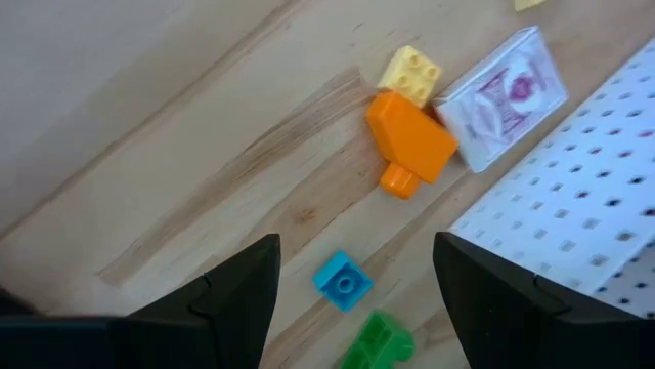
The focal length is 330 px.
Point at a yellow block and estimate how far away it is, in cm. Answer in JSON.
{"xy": [412, 73], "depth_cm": 22.9}
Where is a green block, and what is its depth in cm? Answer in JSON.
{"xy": [383, 346], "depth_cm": 25.9}
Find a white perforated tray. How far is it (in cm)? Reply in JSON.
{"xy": [563, 218], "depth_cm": 21.3}
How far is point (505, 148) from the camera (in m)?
0.260
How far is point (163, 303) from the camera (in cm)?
6.2
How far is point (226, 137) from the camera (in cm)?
23.0
